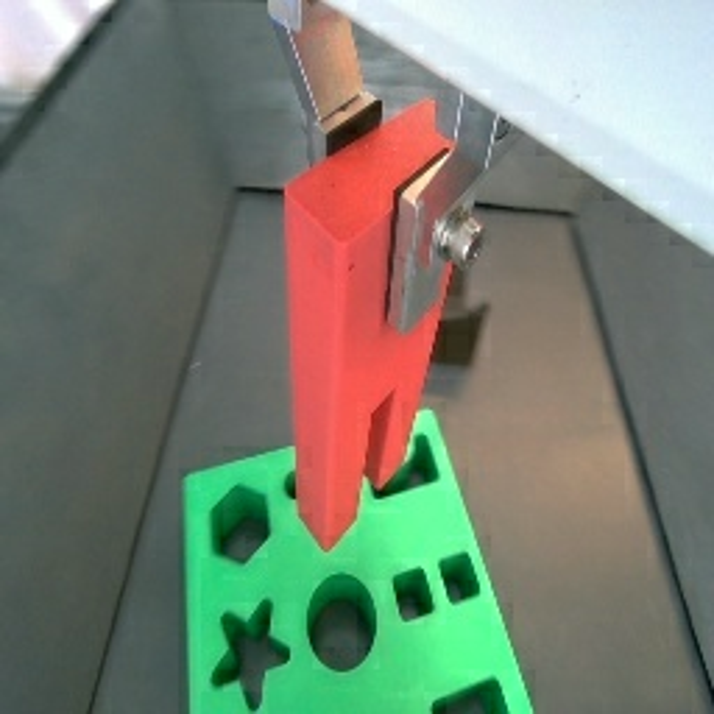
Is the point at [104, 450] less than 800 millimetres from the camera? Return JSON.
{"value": true}
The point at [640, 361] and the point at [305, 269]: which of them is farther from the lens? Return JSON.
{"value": "point at [640, 361]"}
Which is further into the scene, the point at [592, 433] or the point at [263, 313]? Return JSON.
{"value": "point at [263, 313]"}
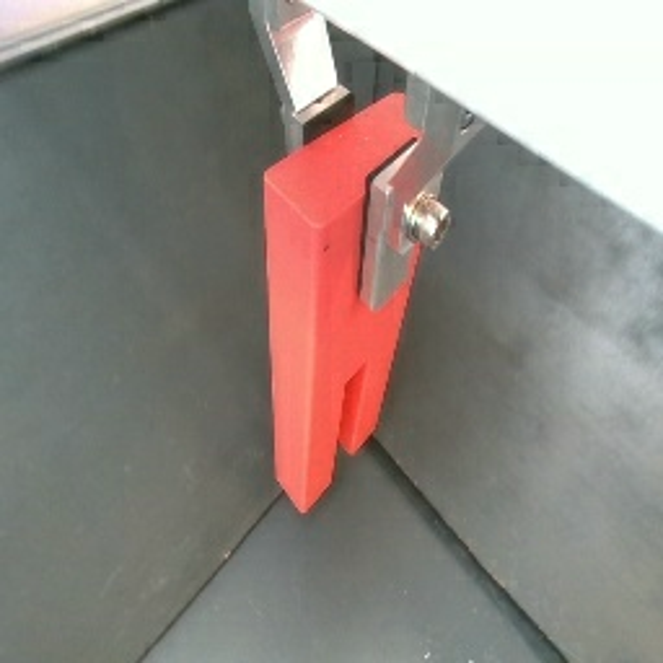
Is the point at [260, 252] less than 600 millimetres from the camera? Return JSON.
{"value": true}
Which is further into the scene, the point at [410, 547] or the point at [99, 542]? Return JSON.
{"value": "point at [410, 547]"}
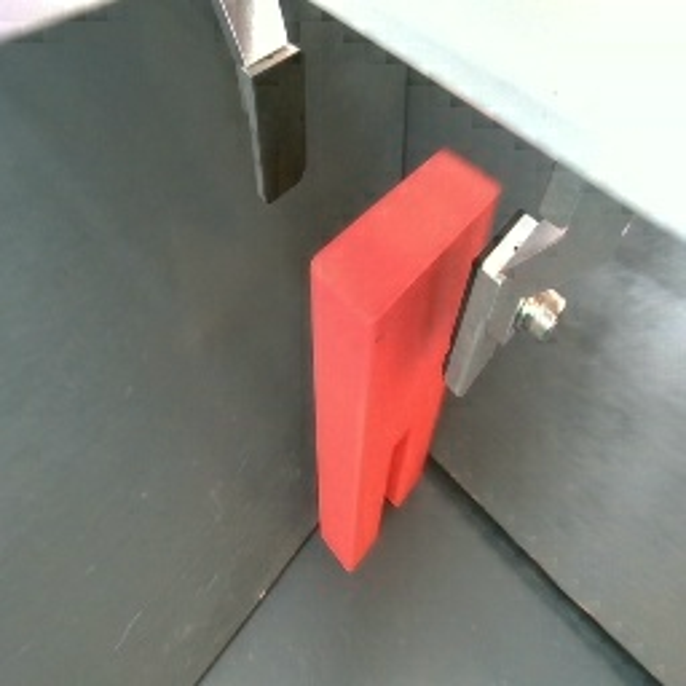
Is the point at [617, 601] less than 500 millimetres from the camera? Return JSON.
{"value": true}
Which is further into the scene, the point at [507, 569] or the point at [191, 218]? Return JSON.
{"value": "point at [507, 569]"}
